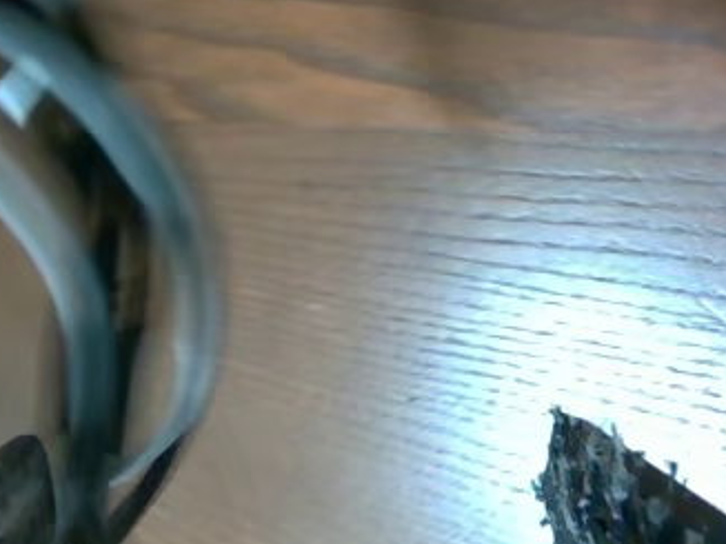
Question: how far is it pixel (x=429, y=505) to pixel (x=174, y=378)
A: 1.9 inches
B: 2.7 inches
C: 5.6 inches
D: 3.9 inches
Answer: D

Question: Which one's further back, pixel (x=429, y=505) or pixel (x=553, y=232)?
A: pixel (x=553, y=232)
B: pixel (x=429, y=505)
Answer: B

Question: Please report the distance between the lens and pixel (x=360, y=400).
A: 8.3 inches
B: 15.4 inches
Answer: A

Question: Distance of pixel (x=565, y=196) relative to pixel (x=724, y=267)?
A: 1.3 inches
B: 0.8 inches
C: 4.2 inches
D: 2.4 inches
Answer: A

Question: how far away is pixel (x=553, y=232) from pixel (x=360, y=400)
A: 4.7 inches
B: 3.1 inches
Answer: B

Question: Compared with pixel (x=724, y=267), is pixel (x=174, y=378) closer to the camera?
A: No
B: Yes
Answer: A

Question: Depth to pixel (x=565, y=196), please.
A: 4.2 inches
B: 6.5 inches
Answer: B

